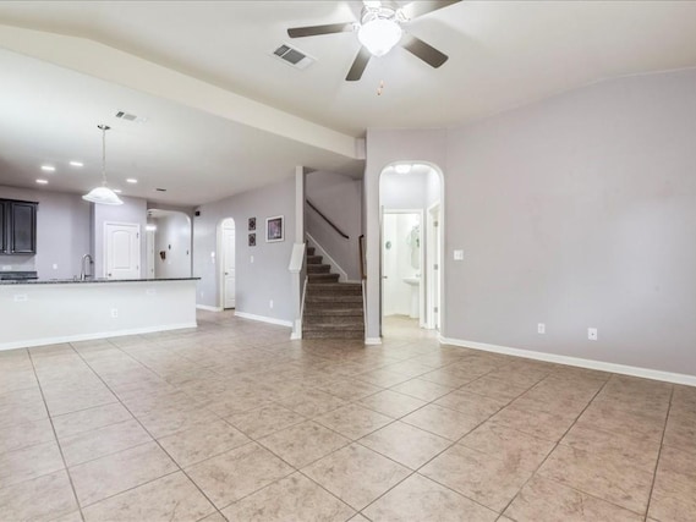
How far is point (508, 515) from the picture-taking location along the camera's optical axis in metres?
1.52

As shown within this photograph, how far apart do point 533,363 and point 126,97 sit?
16.2 ft

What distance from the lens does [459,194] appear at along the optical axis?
4680 millimetres

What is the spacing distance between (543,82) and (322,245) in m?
4.73

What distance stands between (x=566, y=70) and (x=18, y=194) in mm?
9000

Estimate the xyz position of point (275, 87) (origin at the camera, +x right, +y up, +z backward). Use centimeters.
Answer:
(-77, 182, -357)

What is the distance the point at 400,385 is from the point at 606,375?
206 cm

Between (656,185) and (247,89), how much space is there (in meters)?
4.14

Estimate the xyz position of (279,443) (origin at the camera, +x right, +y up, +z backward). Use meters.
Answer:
(-0.42, -1.11, -2.08)

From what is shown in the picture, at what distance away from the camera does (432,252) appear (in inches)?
240

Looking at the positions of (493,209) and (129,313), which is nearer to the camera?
(493,209)

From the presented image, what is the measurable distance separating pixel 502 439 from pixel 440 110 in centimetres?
356

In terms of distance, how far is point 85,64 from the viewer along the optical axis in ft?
8.88

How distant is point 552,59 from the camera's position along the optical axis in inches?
125

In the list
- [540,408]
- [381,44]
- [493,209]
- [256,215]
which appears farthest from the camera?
[256,215]

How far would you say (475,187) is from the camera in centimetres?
453

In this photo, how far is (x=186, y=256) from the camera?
949 centimetres

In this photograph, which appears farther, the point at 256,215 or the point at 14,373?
the point at 256,215

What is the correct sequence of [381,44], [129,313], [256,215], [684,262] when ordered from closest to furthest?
[381,44] < [684,262] < [129,313] < [256,215]

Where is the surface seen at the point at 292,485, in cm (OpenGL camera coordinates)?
(-27, -111, -168)

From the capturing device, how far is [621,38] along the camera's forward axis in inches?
114

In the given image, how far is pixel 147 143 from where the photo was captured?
4339 mm

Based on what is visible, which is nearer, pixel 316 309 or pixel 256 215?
pixel 316 309
